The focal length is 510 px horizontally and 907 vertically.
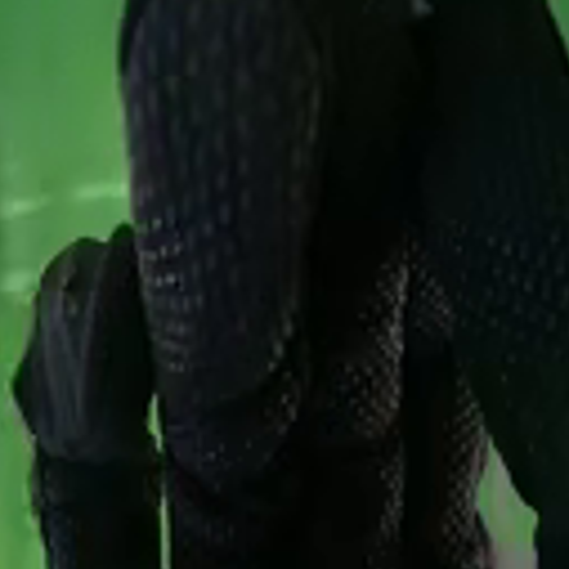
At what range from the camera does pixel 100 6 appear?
44.20 inches

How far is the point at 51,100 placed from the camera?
1.14 meters

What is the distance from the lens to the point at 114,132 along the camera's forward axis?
1.18 metres

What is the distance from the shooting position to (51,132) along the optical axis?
3.771 ft

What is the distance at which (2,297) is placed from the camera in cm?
119.1

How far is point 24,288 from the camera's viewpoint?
47.28 inches
